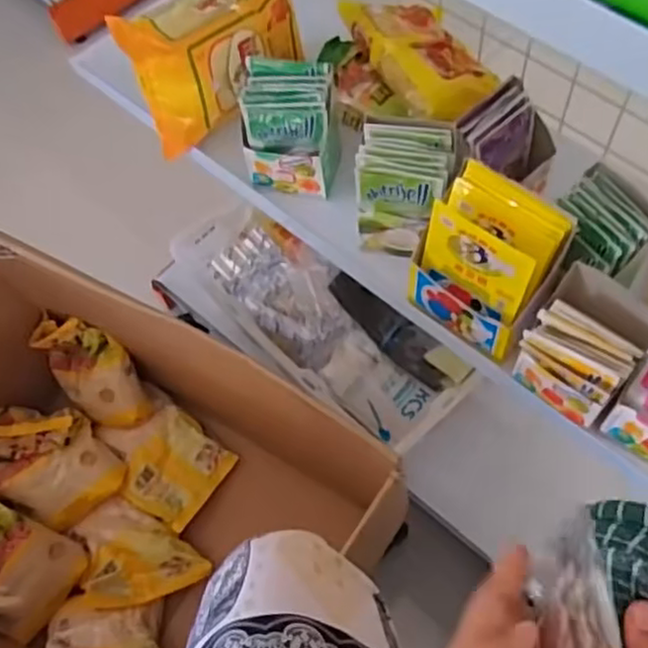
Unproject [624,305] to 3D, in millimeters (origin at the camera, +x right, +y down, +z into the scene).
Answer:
(242, -15, 545)

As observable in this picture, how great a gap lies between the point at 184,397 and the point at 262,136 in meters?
0.48

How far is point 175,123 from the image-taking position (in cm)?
77.3

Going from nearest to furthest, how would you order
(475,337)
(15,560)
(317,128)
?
(475,337) → (317,128) → (15,560)

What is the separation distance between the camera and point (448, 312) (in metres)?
0.64

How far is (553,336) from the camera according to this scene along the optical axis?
20.78 inches

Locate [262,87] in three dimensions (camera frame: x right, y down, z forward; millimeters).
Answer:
(-55, -219, 669)

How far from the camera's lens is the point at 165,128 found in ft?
2.55

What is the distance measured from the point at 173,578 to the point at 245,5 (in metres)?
0.74

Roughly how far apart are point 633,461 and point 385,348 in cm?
42.3

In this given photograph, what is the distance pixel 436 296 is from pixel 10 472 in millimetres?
674

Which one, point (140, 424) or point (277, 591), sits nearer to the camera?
point (277, 591)

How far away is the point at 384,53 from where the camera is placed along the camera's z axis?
2.399 ft

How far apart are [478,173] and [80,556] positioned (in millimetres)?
780

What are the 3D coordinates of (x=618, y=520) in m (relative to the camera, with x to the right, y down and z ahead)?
(0.142, 0.095, 0.321)

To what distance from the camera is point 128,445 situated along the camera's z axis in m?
1.04

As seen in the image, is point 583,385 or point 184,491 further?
point 184,491

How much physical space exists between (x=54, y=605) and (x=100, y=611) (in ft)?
0.23

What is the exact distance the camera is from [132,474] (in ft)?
3.40

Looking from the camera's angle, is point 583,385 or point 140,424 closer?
point 583,385

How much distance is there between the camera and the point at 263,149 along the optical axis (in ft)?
2.32

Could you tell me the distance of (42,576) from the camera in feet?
3.13

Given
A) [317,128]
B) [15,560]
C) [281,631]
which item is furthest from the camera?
[15,560]
